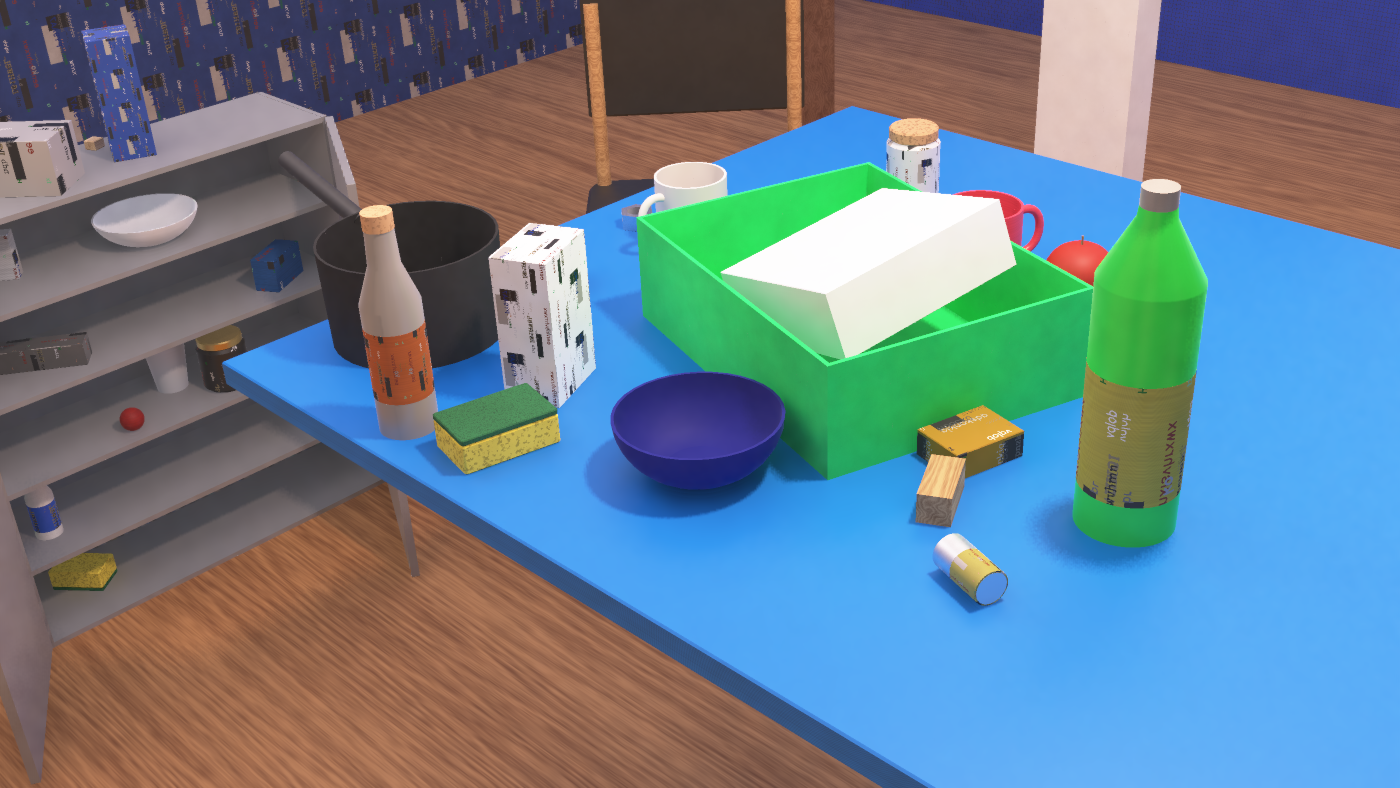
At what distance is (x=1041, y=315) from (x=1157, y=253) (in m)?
0.268

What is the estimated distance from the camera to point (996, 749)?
1.096 metres

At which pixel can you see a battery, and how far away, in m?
(970,569), 1.236 m

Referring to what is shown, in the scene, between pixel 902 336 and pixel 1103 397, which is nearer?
pixel 1103 397

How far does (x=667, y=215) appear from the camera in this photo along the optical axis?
168.0cm

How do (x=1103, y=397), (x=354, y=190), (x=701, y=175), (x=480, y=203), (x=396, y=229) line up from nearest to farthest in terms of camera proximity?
1. (x=1103, y=397)
2. (x=396, y=229)
3. (x=701, y=175)
4. (x=354, y=190)
5. (x=480, y=203)

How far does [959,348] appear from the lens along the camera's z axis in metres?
1.420

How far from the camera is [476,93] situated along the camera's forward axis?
5.039 metres

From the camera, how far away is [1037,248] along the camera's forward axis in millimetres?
1839

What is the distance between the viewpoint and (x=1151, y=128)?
14.712 feet

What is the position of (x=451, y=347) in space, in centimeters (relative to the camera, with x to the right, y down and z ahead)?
(-26.6, -5.0, 163.6)

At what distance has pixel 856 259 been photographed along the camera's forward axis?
1.472 metres

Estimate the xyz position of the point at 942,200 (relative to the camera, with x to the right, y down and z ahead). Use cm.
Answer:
(24.6, -19.6, 155.2)

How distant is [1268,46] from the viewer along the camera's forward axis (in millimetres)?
4752

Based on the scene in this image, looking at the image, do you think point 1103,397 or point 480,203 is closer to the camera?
point 1103,397

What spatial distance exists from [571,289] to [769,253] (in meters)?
0.209

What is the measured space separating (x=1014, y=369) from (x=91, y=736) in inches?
64.31

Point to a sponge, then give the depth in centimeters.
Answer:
(496, 428), 144.7 centimeters

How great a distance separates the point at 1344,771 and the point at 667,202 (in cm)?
104.1
